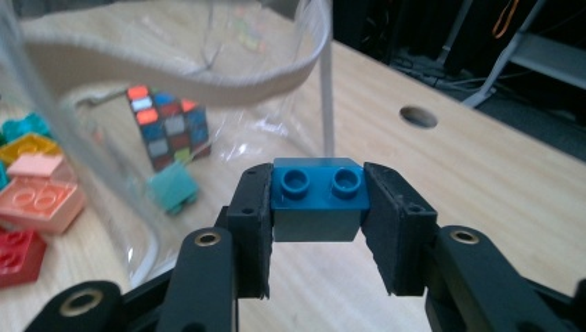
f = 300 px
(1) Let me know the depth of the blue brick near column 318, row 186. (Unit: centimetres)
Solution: ~9.5 cm
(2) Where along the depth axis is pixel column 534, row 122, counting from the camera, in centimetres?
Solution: ~160.1 cm
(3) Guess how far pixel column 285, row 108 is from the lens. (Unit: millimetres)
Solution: ~374 mm
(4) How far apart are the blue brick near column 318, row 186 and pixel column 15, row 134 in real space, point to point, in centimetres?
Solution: ~31.1 cm
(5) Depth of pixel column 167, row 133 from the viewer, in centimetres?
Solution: ~25.7 cm
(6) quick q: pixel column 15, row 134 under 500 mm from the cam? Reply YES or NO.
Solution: YES
